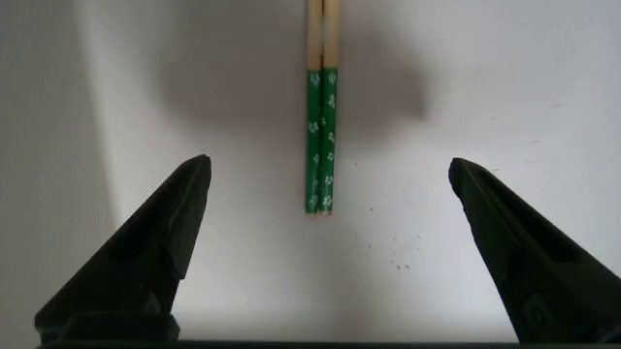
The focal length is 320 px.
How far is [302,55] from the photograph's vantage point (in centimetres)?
15.7

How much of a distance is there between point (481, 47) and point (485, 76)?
1.4 cm

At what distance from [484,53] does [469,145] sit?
0.047 metres

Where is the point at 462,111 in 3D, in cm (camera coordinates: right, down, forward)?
(8.0, -3.3, 16.5)

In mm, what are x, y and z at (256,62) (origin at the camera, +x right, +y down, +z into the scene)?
(-26, -56, 158)

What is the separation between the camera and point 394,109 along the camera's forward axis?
165mm

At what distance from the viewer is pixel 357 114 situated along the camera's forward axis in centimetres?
16.6

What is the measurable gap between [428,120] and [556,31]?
0.071 metres

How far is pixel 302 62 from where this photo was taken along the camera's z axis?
0.158m

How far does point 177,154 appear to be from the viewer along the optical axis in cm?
17.1

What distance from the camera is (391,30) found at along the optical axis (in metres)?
0.152

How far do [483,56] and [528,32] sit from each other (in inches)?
0.89

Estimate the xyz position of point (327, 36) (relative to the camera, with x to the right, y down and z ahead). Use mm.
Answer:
(9, -66, 152)

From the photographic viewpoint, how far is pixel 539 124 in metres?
0.166

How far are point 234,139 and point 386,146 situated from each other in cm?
8.1

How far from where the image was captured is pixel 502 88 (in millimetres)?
161

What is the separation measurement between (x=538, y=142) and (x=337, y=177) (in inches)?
4.24

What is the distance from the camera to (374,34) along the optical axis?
0.502ft
